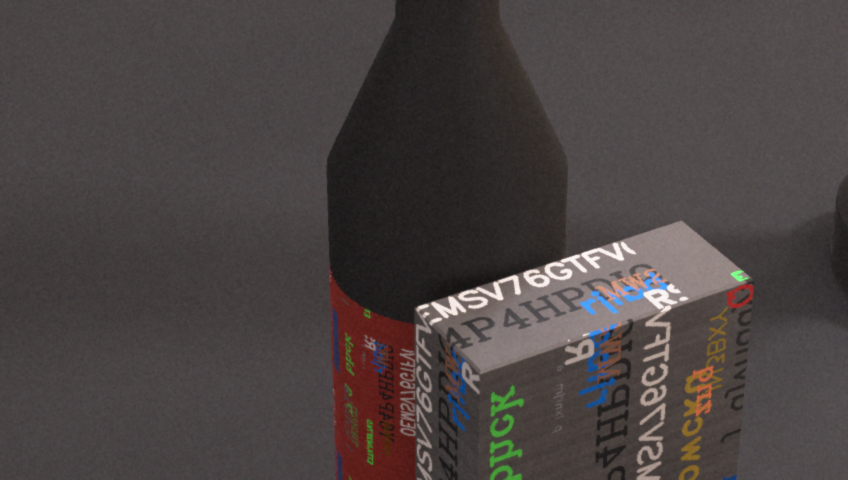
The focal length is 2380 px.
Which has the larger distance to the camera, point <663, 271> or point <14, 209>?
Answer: Point <14, 209> is more distant.
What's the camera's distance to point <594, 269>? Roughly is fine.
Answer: It's about 729 mm away.
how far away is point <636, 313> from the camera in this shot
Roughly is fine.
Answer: Looks like 709 mm.
